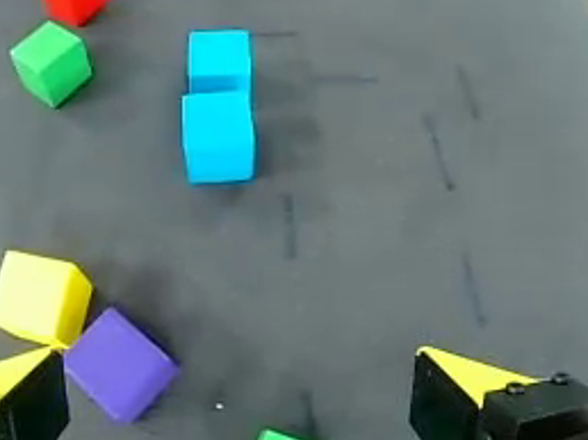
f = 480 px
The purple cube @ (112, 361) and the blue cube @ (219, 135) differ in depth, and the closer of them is the purple cube.
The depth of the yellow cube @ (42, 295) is 16 cm.
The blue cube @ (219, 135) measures 3 cm across.
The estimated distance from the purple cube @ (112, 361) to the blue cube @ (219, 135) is 10 cm.
